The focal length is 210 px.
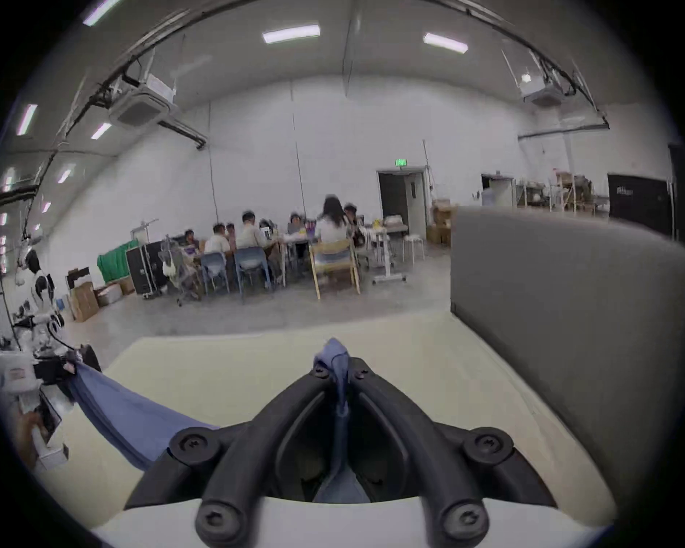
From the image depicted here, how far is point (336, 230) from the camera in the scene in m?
2.375

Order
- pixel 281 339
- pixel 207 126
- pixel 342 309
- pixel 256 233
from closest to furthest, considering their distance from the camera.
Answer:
pixel 281 339, pixel 342 309, pixel 256 233, pixel 207 126

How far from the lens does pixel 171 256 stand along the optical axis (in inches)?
101.51

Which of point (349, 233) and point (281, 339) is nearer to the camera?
point (281, 339)

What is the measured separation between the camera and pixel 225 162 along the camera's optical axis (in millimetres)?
4724

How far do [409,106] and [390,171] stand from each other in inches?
92.29

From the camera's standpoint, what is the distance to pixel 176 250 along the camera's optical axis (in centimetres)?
266.4

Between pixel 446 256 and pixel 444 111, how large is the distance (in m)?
5.028

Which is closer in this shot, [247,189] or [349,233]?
[349,233]

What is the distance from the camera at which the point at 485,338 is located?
65.7cm

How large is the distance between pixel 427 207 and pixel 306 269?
161.99 inches

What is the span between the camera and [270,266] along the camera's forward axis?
2945 mm

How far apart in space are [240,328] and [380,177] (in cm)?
552.3

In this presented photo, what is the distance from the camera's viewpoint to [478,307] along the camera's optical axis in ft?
2.310

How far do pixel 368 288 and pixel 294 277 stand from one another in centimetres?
160.3

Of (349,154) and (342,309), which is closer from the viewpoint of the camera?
(342,309)

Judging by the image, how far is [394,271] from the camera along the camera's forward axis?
11.087ft

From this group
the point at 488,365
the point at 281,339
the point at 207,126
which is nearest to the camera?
the point at 488,365

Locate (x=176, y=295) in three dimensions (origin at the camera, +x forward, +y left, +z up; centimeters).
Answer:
(355.6, 363.3, -47.1)

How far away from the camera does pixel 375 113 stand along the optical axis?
472.5cm

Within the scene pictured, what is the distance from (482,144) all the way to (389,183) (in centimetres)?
382.4

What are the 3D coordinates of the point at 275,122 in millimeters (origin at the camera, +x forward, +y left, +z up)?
(4567, 1844, 4209)

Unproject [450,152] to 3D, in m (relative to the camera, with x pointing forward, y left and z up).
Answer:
(5.185, -3.380, 3.783)
